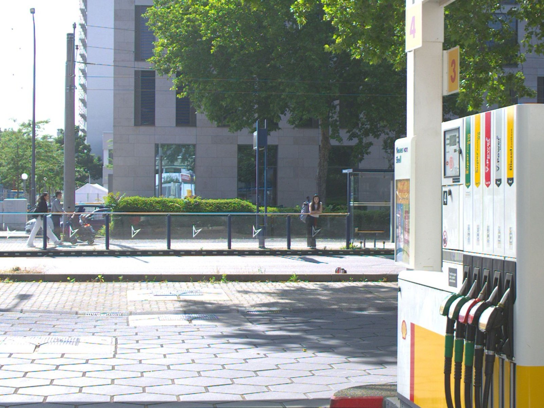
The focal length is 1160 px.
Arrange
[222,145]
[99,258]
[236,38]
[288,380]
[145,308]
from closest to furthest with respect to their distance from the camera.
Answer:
1. [288,380]
2. [145,308]
3. [99,258]
4. [236,38]
5. [222,145]

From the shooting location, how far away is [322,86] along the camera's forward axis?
2174 inches

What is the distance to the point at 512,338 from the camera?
17.7 feet

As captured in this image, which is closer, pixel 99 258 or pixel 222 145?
pixel 99 258

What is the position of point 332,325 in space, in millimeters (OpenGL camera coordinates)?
(758, -1513, -14646)

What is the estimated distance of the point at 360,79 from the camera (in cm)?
5820

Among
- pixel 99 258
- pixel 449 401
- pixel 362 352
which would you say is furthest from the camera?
pixel 99 258

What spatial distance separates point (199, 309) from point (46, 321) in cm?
258

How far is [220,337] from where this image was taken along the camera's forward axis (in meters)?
13.3

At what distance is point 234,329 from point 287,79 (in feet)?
138

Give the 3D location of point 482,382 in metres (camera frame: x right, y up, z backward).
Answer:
(1.02, -0.86, -5.66)

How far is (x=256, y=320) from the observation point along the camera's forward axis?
51.0 ft

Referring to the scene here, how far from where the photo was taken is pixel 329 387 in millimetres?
9686

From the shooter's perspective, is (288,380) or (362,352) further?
(362,352)

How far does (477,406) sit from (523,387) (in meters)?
0.68

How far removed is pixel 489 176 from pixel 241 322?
31.0 ft

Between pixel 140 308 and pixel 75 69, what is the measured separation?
24791 millimetres

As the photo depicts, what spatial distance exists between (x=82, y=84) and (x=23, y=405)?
32424 millimetres

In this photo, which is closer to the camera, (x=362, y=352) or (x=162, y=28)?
(x=362, y=352)

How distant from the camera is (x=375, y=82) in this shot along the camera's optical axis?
185ft

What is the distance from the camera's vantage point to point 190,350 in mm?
12061

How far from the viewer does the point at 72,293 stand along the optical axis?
1829 centimetres

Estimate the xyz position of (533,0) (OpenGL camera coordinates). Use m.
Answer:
(6.65, 5.14, -29.61)
